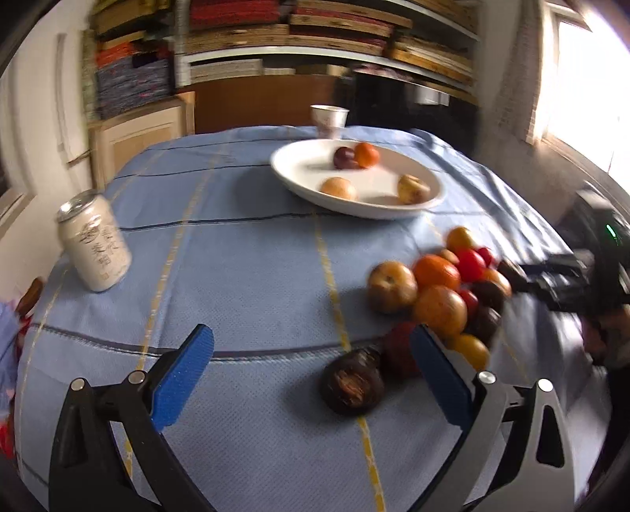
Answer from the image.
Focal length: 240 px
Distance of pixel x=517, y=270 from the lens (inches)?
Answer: 8.0 in
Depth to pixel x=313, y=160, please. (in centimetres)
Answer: 38.8 cm
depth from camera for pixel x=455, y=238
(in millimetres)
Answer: 233 mm
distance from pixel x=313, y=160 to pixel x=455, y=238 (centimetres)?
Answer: 26.4 cm
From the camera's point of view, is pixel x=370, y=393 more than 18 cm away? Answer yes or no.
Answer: no
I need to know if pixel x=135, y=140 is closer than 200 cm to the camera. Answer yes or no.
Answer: yes
